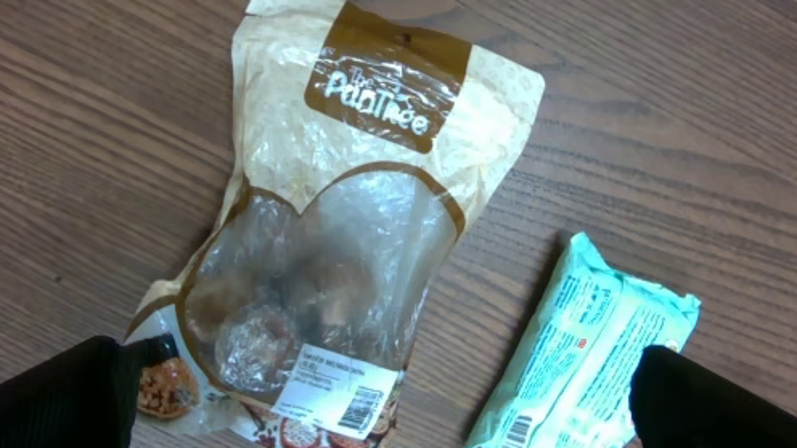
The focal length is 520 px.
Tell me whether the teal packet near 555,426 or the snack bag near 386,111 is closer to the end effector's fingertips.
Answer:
the snack bag
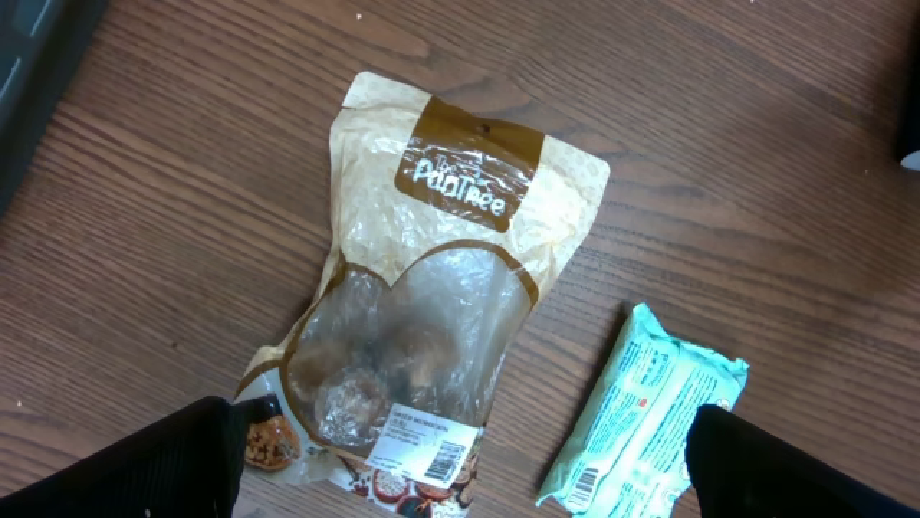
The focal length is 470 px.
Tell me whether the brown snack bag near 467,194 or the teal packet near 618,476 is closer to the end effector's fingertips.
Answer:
the brown snack bag
